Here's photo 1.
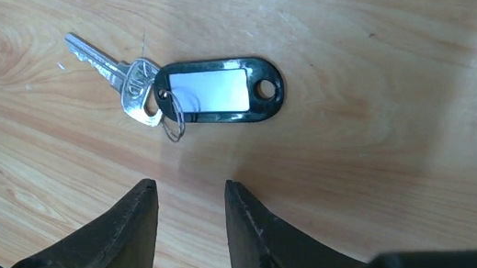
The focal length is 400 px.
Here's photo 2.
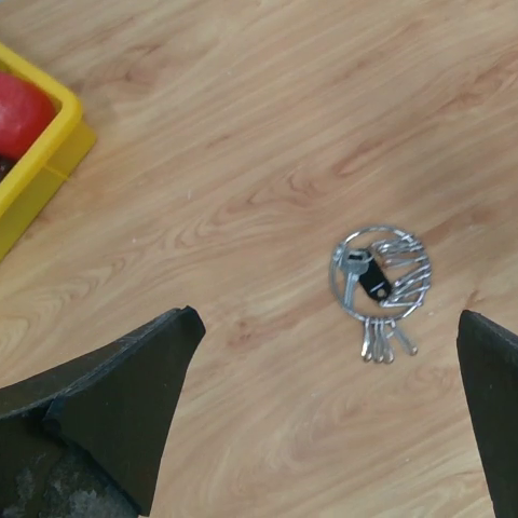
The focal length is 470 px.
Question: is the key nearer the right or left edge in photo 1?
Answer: left

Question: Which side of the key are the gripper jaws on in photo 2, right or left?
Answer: left

